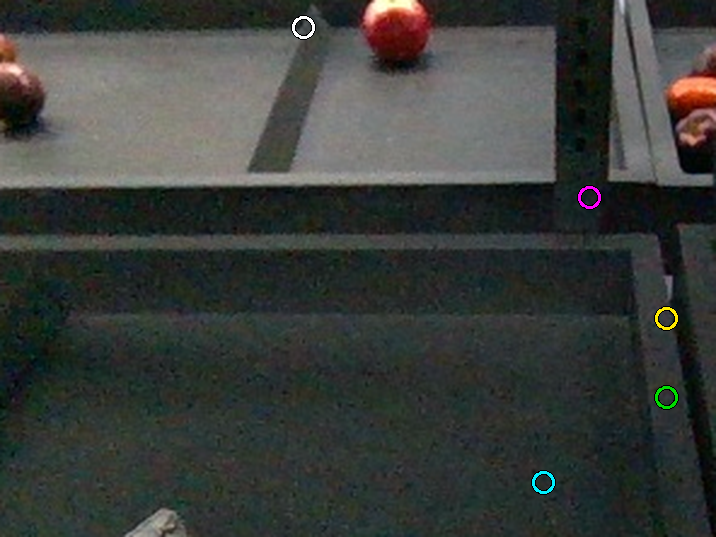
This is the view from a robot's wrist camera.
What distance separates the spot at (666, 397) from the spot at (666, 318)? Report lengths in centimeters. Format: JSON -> {"answer_cm": 9.8}
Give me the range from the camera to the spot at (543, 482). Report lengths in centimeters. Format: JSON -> {"answer_cm": 67.2}
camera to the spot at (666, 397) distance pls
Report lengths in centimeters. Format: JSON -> {"answer_cm": 65.4}
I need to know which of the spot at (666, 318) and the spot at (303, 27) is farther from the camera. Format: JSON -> {"answer": "spot at (303, 27)"}
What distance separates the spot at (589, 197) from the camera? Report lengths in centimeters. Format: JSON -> {"answer_cm": 85.5}
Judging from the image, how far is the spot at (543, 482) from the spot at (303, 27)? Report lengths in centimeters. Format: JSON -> {"answer_cm": 104.0}
